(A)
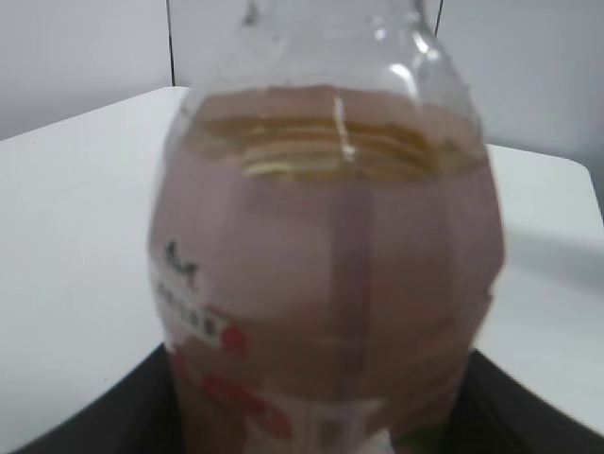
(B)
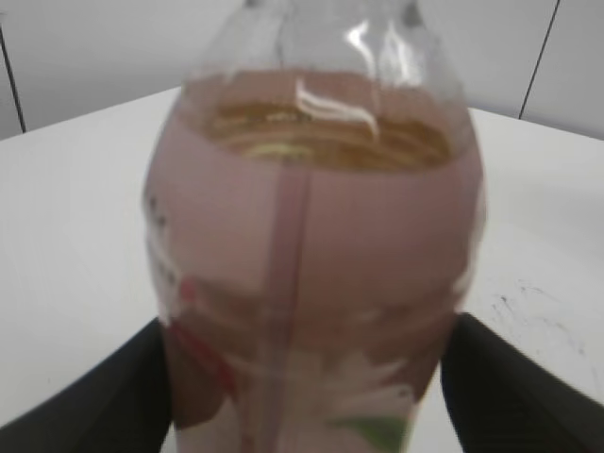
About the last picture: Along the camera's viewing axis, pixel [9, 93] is 43.5cm out.
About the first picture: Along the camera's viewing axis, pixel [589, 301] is 27.2cm out.
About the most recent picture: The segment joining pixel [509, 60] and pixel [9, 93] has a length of 51.0cm.
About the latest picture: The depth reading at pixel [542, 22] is 48.5cm.
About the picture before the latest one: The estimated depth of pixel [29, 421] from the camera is 18.9cm.
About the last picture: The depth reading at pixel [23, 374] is 22.0cm.
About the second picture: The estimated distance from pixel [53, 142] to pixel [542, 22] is 48.7cm.
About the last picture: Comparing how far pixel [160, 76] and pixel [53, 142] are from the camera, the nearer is pixel [53, 142].
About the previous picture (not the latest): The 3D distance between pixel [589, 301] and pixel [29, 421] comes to 29.2cm.
